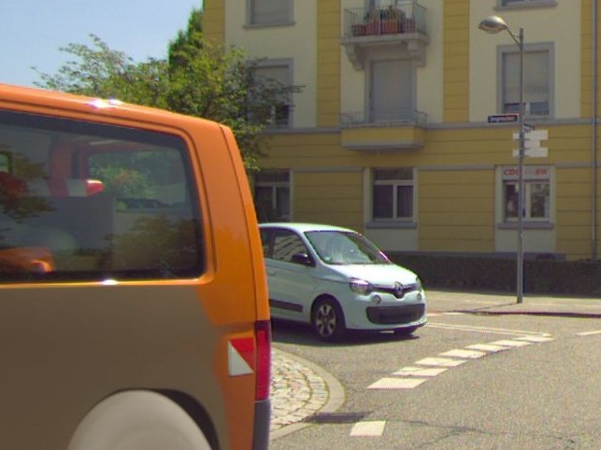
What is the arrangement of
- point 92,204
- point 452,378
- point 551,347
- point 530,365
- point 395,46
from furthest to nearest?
point 395,46, point 551,347, point 530,365, point 452,378, point 92,204

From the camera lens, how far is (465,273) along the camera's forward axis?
888 inches

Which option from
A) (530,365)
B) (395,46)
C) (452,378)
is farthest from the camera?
(395,46)

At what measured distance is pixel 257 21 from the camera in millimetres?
32736

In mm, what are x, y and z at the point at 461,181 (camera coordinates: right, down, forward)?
(5037, -1328, 28736)

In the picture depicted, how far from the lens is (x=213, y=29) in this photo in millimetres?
33549

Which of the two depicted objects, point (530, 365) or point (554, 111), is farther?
point (554, 111)

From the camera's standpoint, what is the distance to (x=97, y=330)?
3.46m

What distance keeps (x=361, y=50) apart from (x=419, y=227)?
5965 mm

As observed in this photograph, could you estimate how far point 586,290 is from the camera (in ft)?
66.2

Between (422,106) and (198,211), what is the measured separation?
1024 inches

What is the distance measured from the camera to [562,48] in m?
27.0

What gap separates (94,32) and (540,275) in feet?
51.7

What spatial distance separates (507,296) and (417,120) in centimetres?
1103

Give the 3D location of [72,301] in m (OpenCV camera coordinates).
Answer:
(-0.75, 0.25, 3.42)

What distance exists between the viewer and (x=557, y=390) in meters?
8.23

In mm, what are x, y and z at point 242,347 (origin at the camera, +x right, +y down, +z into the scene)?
(-220, 485, 3936)

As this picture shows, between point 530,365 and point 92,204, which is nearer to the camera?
point 92,204

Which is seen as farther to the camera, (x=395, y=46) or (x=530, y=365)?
(x=395, y=46)

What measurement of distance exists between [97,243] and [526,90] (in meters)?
25.5

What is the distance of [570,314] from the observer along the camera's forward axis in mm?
15928

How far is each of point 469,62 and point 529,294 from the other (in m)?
11.2

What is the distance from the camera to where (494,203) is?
1114 inches
